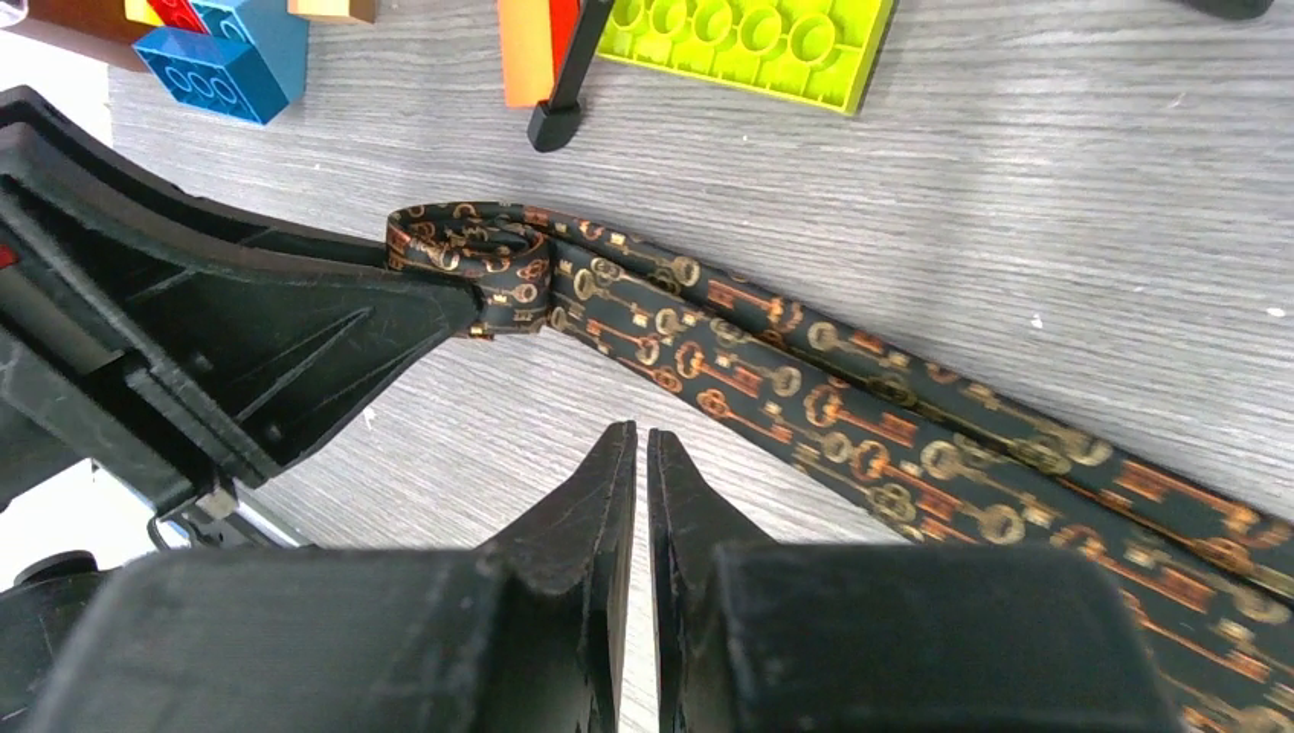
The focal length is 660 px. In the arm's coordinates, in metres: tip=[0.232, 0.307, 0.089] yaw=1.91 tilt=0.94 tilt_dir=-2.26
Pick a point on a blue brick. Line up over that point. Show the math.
Blue brick: pixel (212, 72)
Spot straight below the gripper: (762, 403)
Gap right in the image ≈ -0.269 m
Gap up in the image ≈ 0.136 m
Image right, in the arm's axes = (cos(yaw), sin(yaw)) = (cos(1.91), sin(1.91)) = (-0.333, 0.943)
Image up, in the arm's axes = (-sin(yaw), cos(yaw)) = (-0.943, -0.333)
Move = gap right · image right + gap up · image up = -0.269 · (-0.333, 0.943) + 0.136 · (-0.943, -0.333) = (-0.039, -0.299) m
New position = tip + move = (0.232, 0.307) + (-0.039, -0.299) = (0.193, 0.008) m
Length of the move = √((-0.039)² + (-0.299)²) = 0.302 m
Lined up before moving (within 0.02 m)? 0.302 ≥ 0.02, so no
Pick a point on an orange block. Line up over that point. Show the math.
Orange block: pixel (531, 75)
Spot straight below the gripper: (762, 403)
Gap right in the image ≈ -0.088 m
Gap up in the image ≈ 0.109 m
Image right, in the arm's axes = (cos(yaw), sin(yaw)) = (cos(1.91), sin(1.91)) = (-0.333, 0.943)
Image up, in the arm's axes = (-sin(yaw), cos(yaw)) = (-0.943, -0.333)
Move = gap right · image right + gap up · image up = -0.088 · (-0.333, 0.943) + 0.109 · (-0.943, -0.333) = (-0.073, -0.119) m
New position = tip + move = (0.232, 0.307) + (-0.073, -0.119) = (0.159, 0.188) m
Length of the move = √((-0.073)² + (-0.119)²) = 0.140 m
Lined up before moving (within 0.02 m)? 0.140 ≥ 0.02, so no
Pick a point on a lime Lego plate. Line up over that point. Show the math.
Lime Lego plate: pixel (788, 49)
Spot straight below the gripper: (762, 403)
Gap right in the image ≈ 0.005 m
Gap up in the image ≈ 0.102 m
Image right, in the arm's axes = (cos(yaw), sin(yaw)) = (cos(1.91), sin(1.91)) = (-0.333, 0.943)
Image up, in the arm's axes = (-sin(yaw), cos(yaw)) = (-0.943, -0.333)
Move = gap right · image right + gap up · image up = 0.005 · (-0.333, 0.943) + 0.102 · (-0.943, -0.333) = (-0.098, -0.029) m
New position = tip + move = (0.232, 0.307) + (-0.098, -0.029) = (0.134, 0.278) m
Length of the move = √((-0.098)² + (-0.029)²) = 0.102 m
Lined up before moving (within 0.02 m)? 0.102 ≥ 0.02, so no
